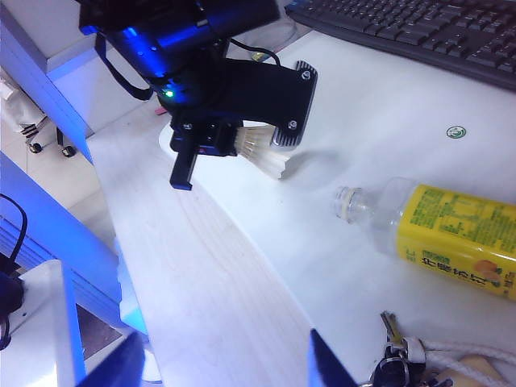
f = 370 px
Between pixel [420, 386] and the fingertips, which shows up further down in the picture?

pixel [420, 386]

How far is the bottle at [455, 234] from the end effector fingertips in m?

0.212 m

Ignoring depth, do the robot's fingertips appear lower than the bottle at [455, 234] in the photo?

yes

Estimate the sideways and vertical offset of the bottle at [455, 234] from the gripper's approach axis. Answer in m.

right: 0.139 m / down: 0.075 m

